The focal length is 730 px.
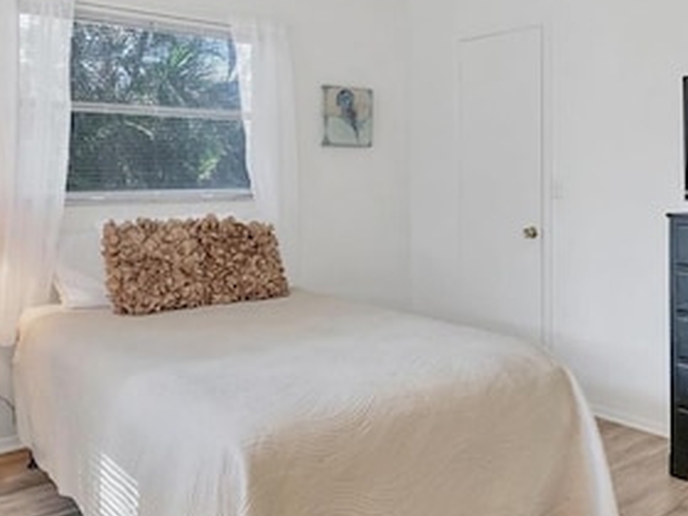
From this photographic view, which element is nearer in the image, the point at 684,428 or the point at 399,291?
the point at 684,428

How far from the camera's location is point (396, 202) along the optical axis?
4.75 metres

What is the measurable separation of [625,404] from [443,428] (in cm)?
197

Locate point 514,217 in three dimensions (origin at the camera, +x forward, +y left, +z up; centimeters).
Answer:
(414, -98, 24)

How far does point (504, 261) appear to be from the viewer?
166 inches

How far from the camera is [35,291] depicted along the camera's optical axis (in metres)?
3.37

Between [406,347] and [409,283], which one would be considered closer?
[406,347]

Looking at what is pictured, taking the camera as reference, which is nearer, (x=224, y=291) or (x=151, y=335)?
(x=151, y=335)

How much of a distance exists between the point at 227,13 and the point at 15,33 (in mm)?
1097

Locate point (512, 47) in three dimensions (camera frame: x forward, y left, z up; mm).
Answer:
(4042, -959, 1197)

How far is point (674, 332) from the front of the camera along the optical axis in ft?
9.92

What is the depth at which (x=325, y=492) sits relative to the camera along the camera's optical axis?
1852mm

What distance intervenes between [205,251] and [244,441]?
5.81 feet

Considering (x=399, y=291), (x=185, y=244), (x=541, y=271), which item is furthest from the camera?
(x=399, y=291)

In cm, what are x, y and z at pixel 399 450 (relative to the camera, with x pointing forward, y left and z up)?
(200, -15, -51)

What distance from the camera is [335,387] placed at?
2.06 metres

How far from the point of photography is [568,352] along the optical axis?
391cm

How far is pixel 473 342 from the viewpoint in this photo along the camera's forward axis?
8.17 ft

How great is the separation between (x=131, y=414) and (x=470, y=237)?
272 centimetres

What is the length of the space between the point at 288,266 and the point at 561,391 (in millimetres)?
2099

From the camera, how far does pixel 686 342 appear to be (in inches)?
117

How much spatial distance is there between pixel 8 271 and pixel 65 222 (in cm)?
36

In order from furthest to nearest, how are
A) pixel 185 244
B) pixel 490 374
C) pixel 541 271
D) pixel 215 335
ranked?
pixel 541 271, pixel 185 244, pixel 215 335, pixel 490 374
